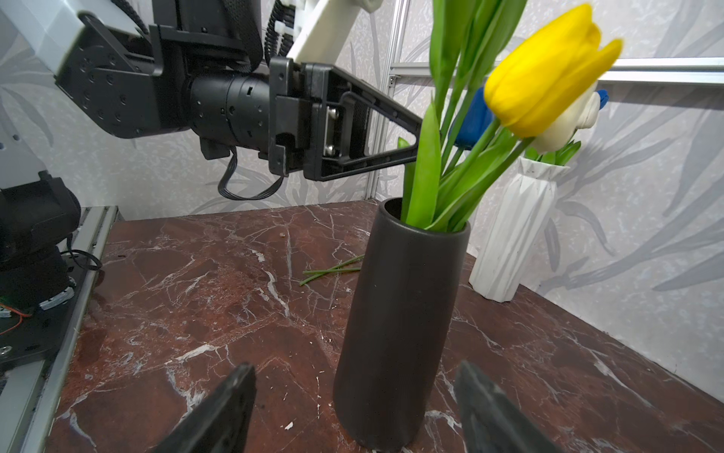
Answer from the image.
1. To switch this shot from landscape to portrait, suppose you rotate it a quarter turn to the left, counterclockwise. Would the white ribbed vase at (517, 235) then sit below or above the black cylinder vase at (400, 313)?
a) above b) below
a) above
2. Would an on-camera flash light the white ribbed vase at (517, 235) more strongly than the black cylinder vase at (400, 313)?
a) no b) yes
a) no
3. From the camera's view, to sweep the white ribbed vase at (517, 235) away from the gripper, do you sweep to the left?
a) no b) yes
a) no
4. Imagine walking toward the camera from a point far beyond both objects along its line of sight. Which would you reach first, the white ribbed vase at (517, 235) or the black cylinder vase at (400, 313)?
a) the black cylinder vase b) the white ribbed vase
b) the white ribbed vase
